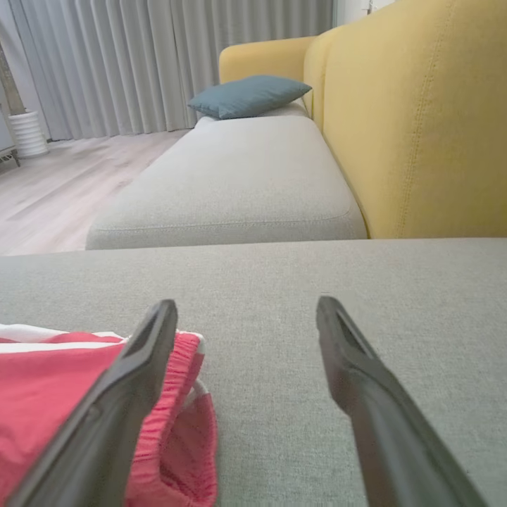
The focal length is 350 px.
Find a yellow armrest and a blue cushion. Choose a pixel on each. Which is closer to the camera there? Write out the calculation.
Yellow armrest: pixel (271, 57), depth ≈ 246.4 cm
Blue cushion: pixel (246, 97), depth ≈ 156.3 cm
Comparison: 156.3 < 246.4
Closer: blue cushion
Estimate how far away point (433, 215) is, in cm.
53.4
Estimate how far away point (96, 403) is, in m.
0.07
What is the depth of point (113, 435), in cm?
6.8
